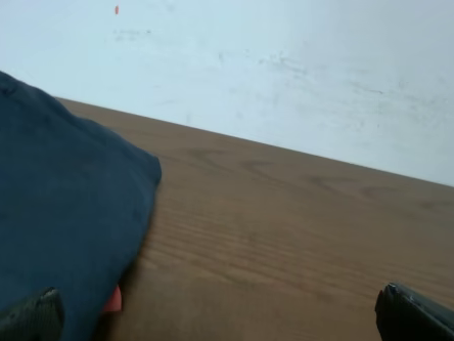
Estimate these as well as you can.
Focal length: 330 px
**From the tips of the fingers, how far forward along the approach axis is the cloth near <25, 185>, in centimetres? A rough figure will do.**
around 15 centimetres

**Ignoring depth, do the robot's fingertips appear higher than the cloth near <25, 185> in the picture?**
no

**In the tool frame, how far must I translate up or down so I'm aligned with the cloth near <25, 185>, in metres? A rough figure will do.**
0.04 metres down

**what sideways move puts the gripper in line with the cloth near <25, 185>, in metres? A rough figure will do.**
0.15 metres to the left

